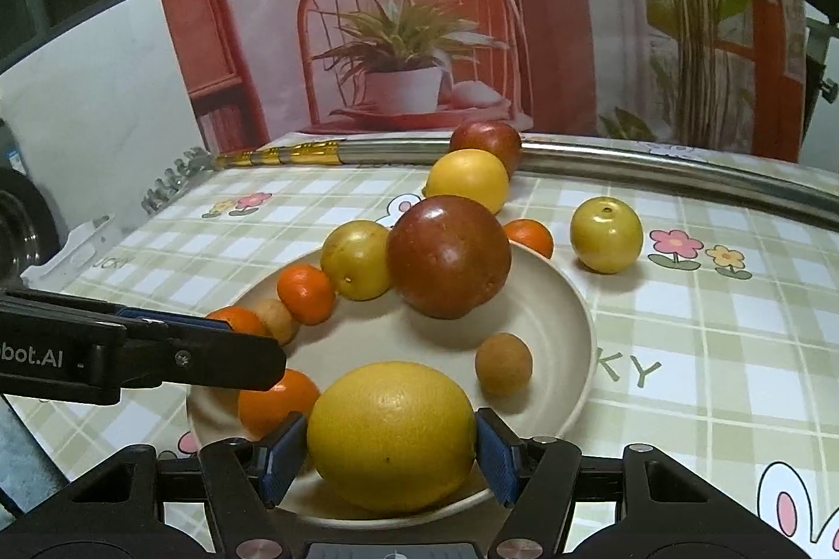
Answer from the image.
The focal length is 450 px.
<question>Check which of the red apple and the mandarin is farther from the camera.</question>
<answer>The mandarin is the farther one.</answer>
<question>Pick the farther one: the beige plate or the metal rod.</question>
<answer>The metal rod, it's more distant.</answer>
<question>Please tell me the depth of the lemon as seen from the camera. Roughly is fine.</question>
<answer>The lemon sits about 30 centimetres away.</answer>
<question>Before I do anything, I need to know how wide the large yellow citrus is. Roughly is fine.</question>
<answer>5 centimetres or so.</answer>
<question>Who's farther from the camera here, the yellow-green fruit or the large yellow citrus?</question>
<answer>Probably the yellow-green fruit.</answer>
